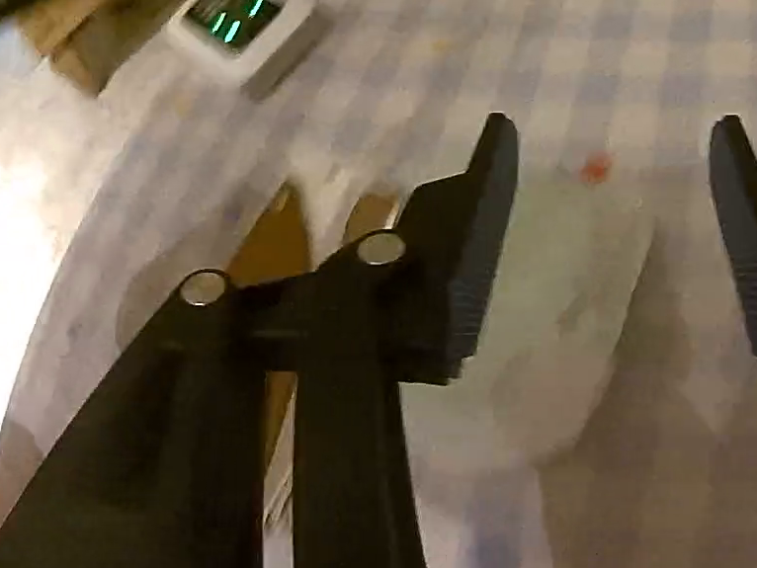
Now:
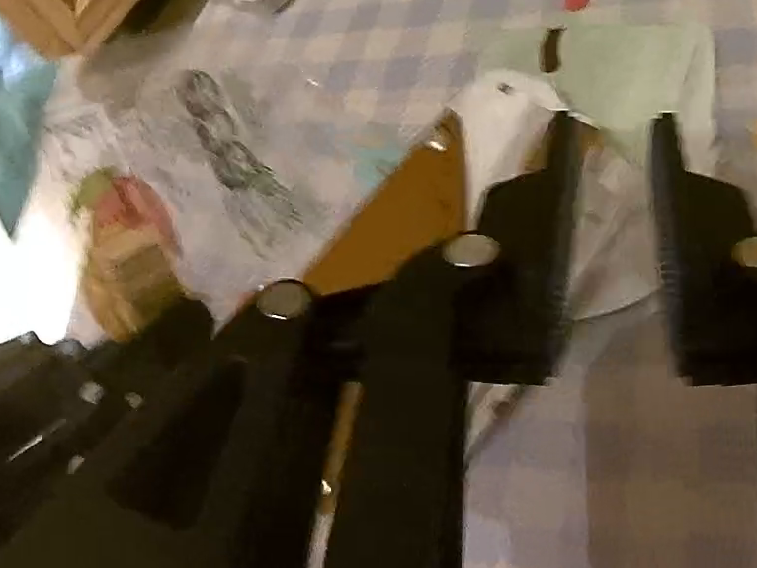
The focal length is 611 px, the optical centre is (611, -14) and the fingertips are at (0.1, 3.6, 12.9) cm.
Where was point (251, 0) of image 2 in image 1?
[229, 81]
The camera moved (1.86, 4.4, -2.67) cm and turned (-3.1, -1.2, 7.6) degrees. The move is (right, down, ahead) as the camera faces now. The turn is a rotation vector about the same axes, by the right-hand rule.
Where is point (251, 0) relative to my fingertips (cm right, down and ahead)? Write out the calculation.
Same point in image 1: (229, 81)
Lens distortion: too large to triangulate
Depth ≈ 25.8 cm
Right of the camera ≈ -17.4 cm
Down from the camera ≈ 0.7 cm
From the fingertips = (right, down, depth) − fingertips = (-17.4, 0.7, 25.8) − (0.1, 3.6, 12.9) = (-17.5, -2.9, 12.9) cm
Between the fingers? no
